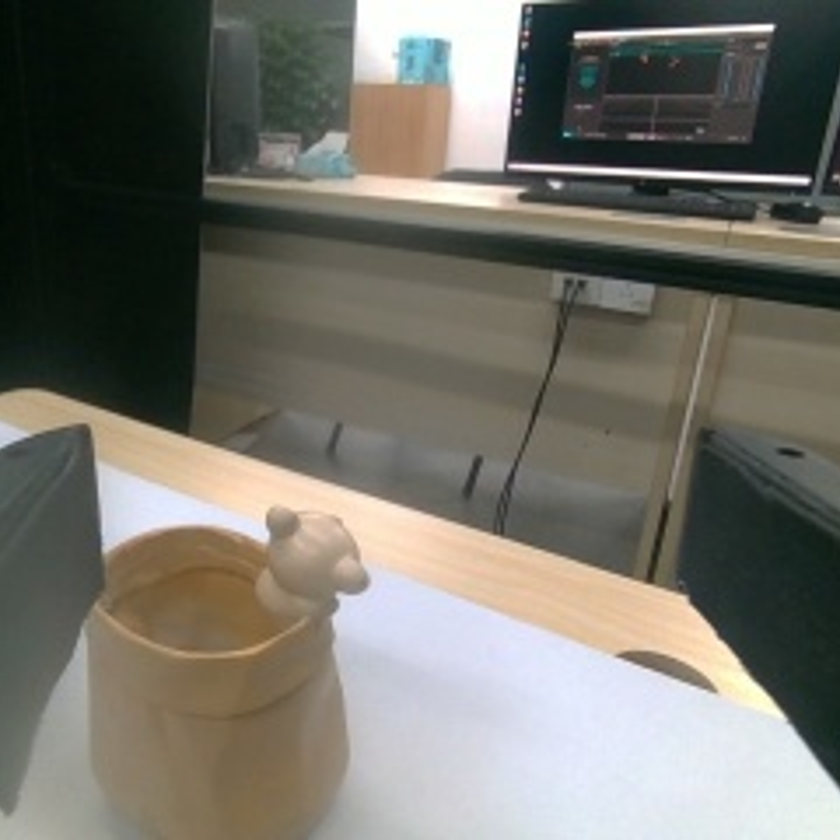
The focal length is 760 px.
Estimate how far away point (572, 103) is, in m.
1.590
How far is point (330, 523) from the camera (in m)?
0.223
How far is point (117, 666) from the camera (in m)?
0.211
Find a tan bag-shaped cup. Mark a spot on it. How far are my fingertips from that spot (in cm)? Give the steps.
Where the fingertips would meet: at (380, 462), depth ≈ 11.2 cm
Tan bag-shaped cup: at (215, 691), depth ≈ 20.1 cm
Ahead = object depth - fingertip depth = 20.1 - 11.2 = 8.9 cm
Right of the fingertips ≈ -3.7 cm
Down from the fingertips ≈ 6.6 cm
Total distance = √(ahead² + right² + down²) = √(8.9² + (-3.7)² + 6.6²) = 11.7 cm
